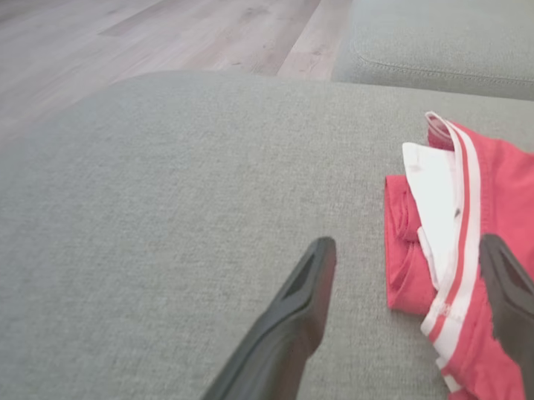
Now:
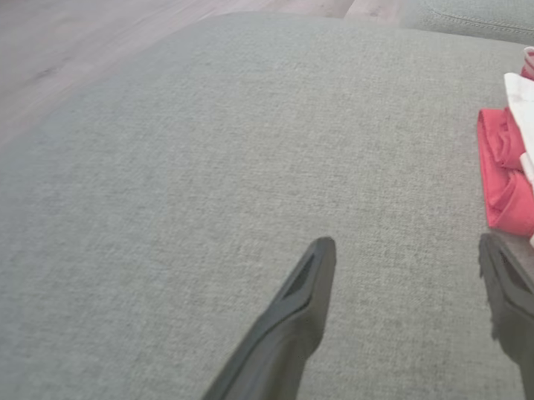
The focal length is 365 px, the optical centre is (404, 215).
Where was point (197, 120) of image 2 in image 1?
[86, 207]
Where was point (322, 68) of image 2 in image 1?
[230, 136]
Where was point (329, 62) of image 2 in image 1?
[239, 128]
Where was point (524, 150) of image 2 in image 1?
[420, 224]
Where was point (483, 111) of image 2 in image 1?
[387, 178]
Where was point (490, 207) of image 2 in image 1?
[390, 284]
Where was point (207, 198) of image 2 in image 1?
[85, 302]
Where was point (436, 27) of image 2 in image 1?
[365, 74]
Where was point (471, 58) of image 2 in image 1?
[387, 114]
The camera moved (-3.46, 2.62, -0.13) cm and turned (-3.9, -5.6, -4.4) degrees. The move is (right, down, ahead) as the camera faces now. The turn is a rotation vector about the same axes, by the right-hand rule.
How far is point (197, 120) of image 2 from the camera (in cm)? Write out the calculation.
In image 1: (86, 207)
Lens distortion: too large to triangulate
Depth by eye ≈ 22.3 cm
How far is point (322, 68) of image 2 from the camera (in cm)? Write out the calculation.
In image 1: (230, 136)
Lens distortion: small
Corrected for the turn = (230, 136) rotated by (3.9, 5.6, 4.4) degrees = (277, 102)
Disparity in x = 277 − 322 = -45 px
Pixels from centre = 277 − 404 = -127 px
Depth = (focal length × move right − pixels from centre × move ahead) ÷ disparity = (365 × (-3.46) − (-127) × (-0.13)) ÷ (-45) = (-1262.9 − 16.51) ÷ (-45) = -1279.41 ÷ (-45) = 28.4 cm
